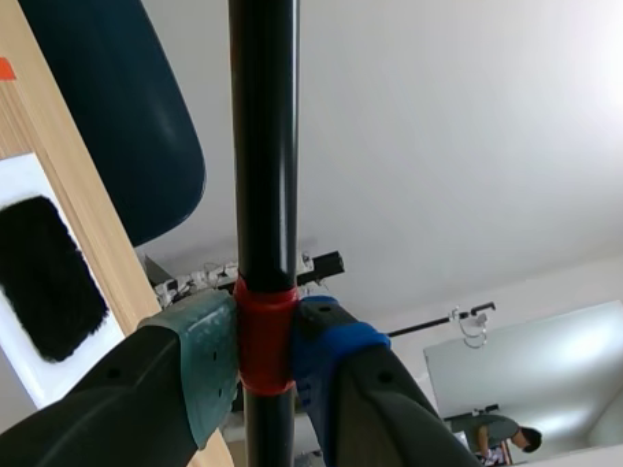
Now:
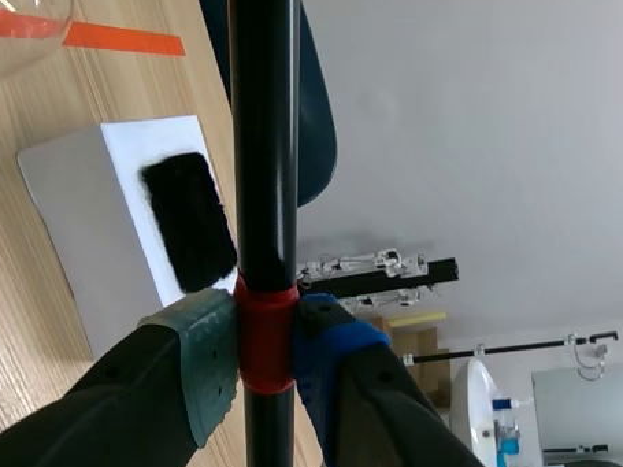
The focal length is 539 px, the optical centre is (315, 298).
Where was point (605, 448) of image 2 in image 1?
[496, 407]
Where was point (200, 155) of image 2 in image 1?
[45, 198]
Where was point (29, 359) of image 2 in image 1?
out of view
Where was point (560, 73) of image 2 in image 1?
[413, 64]
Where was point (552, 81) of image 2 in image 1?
[407, 72]
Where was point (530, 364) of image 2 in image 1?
[421, 342]
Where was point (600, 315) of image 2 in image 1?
[475, 287]
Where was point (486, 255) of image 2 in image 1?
[367, 243]
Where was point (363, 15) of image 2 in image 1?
[215, 16]
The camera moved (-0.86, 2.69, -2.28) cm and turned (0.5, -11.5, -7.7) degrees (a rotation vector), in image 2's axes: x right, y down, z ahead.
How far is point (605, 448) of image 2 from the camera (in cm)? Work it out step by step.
In image 1: (496, 407)
Lens distortion: small
With the camera's turn undone = (496, 407) rotated by (-0.5, 11.5, 7.7) degrees = (608, 455)
Shift in y = 455 - 448 = 7 px, too small to triangulate
Depth ≈ 287.9 cm
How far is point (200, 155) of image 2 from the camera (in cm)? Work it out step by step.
In image 1: (45, 198)
Lens distortion: small
With the camera's turn undone = (45, 198) rotated by (-0.5, 11.5, 7.7) degrees = (183, 184)
Shift in y = 184 - 155 = 29 px
Pixels from centre = 184 - 298 = -114 px
Depth = (focal length * move down - pixels from centre * move ahead) / shift = (539 * 2.69 - (-114) * (-2.28)) / 29 = (1449.91 - 259.92) / 29 = 1189.99 / 29 = 41.0 cm
